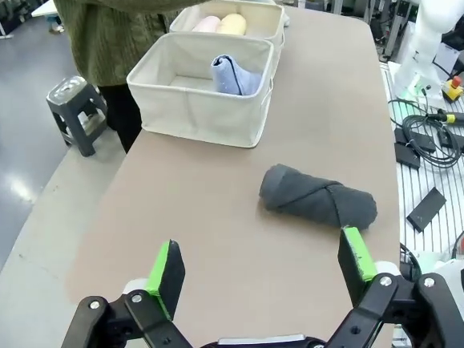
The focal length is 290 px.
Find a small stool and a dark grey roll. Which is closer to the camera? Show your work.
Small stool: pixel (74, 107), depth ≈ 154.3 cm
Dark grey roll: pixel (319, 197), depth ≈ 46.6 cm
Compare the depths: 46.6 < 154.3
Answer: dark grey roll
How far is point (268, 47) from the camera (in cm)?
64.3
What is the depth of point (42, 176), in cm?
167.8
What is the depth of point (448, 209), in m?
0.656
